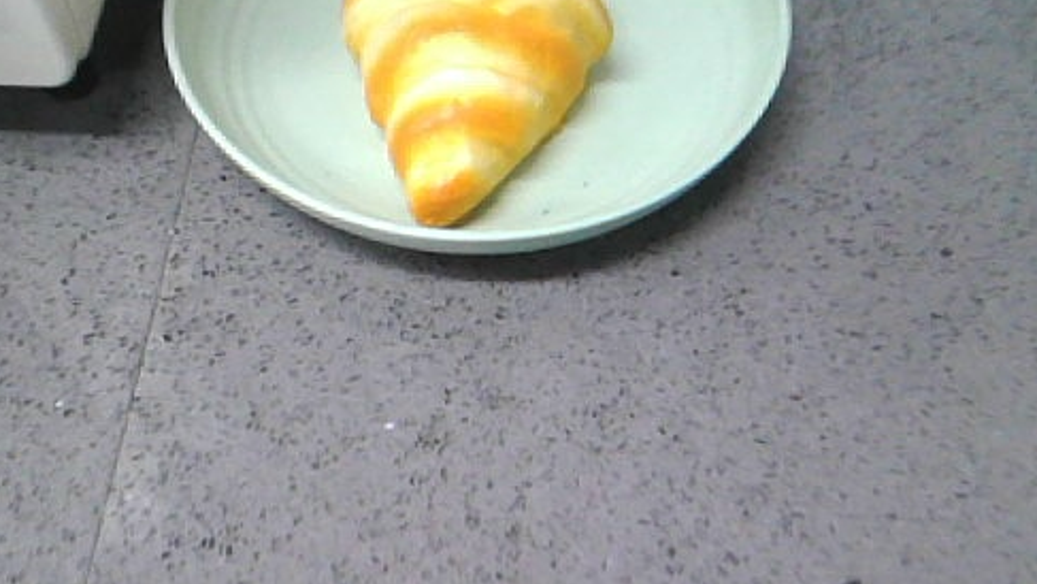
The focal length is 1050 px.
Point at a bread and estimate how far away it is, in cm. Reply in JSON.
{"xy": [478, 37], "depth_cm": 30.4}
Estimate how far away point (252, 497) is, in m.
0.28
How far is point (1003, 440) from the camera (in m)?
0.29
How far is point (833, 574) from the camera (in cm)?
27.3
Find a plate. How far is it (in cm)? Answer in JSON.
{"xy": [265, 69], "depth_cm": 34.7}
